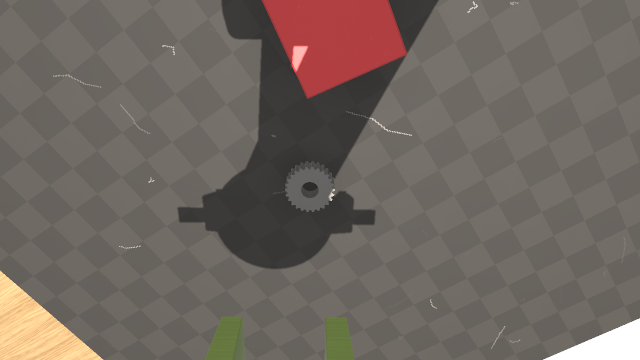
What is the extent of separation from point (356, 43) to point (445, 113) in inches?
3.26

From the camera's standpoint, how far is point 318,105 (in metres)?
0.24

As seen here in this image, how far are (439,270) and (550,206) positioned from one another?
0.08m

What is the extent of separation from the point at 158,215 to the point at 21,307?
153.7cm

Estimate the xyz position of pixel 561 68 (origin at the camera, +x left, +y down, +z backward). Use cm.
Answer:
(-12.8, -5.9, -22.7)

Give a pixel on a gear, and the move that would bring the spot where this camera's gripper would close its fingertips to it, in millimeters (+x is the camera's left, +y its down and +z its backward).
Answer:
(315,195), offset (-10, -46, -100)

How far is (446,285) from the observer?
284mm

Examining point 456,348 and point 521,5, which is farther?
point 456,348

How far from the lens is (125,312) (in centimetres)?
29.5

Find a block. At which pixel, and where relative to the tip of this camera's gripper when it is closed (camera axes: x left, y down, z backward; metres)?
(335, 39), offset (-0.019, -0.113, -0.028)

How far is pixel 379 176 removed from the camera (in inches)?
9.95

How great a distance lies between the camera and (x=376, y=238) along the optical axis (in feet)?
0.89

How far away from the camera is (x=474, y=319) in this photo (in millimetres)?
296

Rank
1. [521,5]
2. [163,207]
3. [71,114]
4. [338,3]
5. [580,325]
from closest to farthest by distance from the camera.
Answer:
1. [338,3]
2. [521,5]
3. [71,114]
4. [163,207]
5. [580,325]

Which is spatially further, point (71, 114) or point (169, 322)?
point (169, 322)

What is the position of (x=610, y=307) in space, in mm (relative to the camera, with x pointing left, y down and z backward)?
(-198, 87, -291)

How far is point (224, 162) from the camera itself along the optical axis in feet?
0.82

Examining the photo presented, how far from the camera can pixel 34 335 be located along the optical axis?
1.49m

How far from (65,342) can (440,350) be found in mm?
1607
